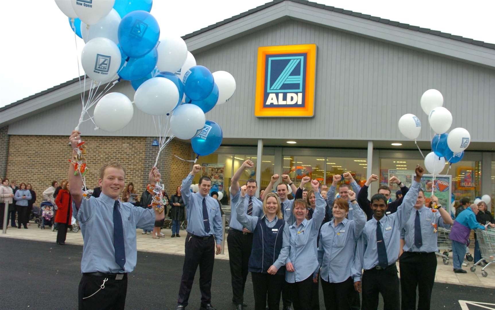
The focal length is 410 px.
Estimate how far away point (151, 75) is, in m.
5.605
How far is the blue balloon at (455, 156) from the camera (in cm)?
831.2
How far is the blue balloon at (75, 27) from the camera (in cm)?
526.2
